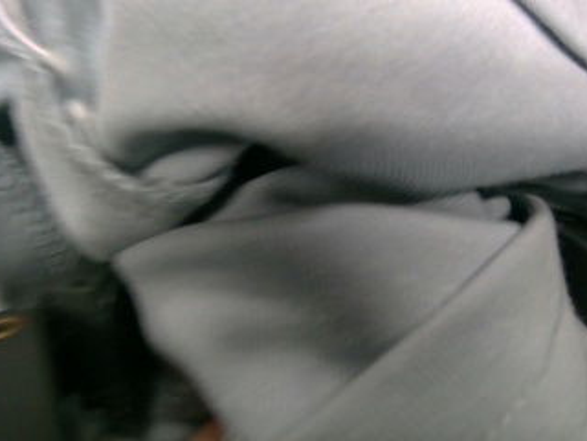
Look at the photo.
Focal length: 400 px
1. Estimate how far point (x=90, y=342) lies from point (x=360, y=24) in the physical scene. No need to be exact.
0.07 m.
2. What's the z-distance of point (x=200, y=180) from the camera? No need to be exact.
0.08 m.
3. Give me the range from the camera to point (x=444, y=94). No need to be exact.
0.06 m.
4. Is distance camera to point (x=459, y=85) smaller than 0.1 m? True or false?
True.
